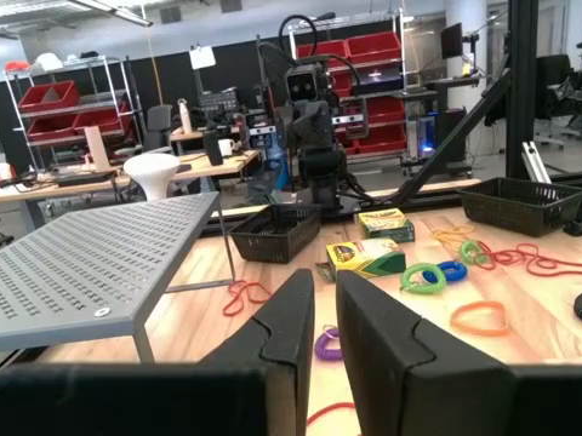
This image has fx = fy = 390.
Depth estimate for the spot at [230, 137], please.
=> It's about 2.39 m away.
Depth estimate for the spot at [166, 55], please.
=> It's about 4.10 m away.
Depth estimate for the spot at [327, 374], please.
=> It's about 0.37 m away.
